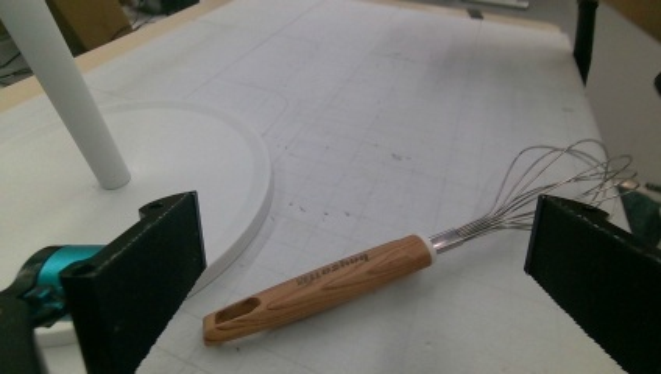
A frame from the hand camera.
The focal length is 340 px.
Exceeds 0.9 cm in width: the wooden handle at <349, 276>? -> yes
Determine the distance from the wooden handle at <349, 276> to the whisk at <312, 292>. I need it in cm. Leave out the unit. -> 2.0
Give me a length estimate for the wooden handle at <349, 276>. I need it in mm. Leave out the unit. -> 121
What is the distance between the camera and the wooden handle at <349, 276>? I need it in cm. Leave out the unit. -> 17.1
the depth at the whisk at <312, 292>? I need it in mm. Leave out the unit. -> 167
